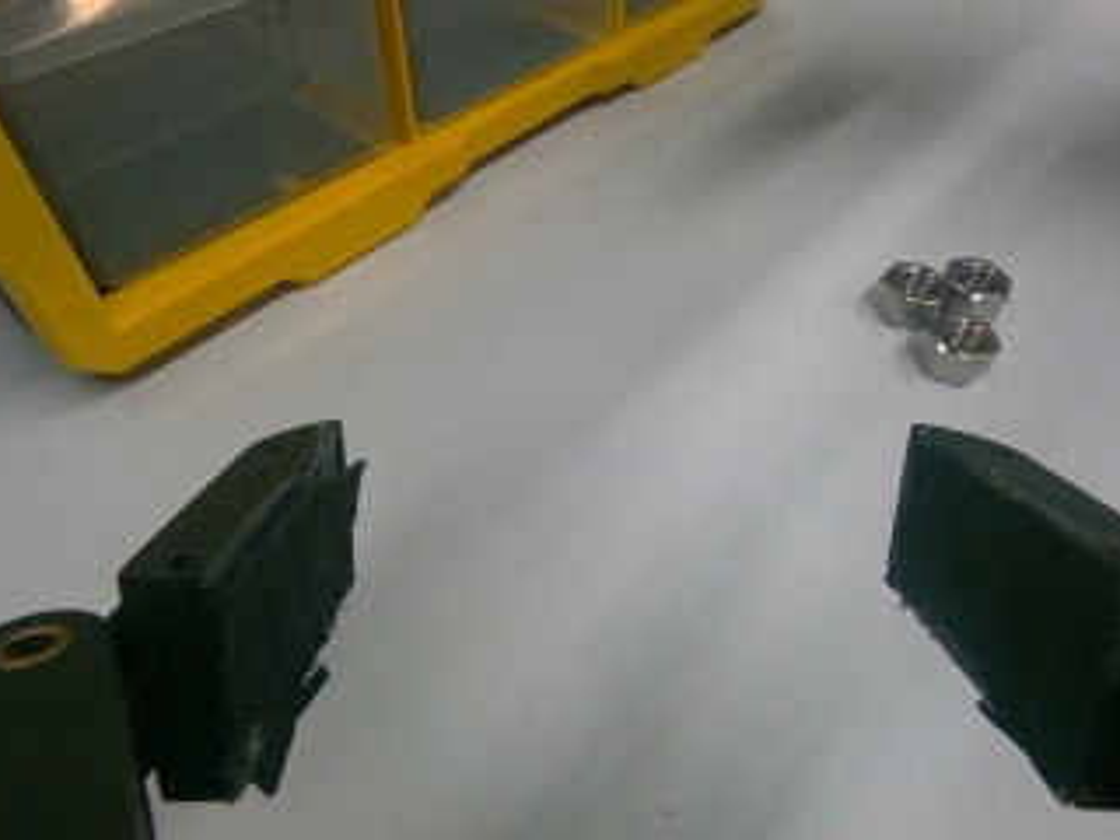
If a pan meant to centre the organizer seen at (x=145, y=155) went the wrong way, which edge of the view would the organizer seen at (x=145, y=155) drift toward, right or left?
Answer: left
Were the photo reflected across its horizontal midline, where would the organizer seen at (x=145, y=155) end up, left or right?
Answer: left
